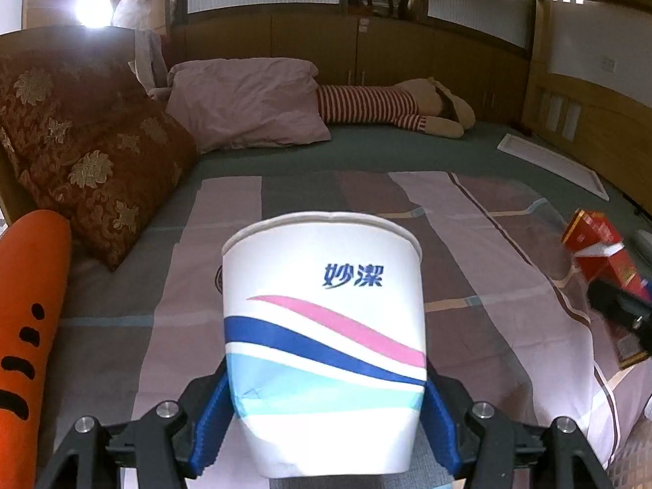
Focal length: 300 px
The width of the paper cup is 6.8 cm.
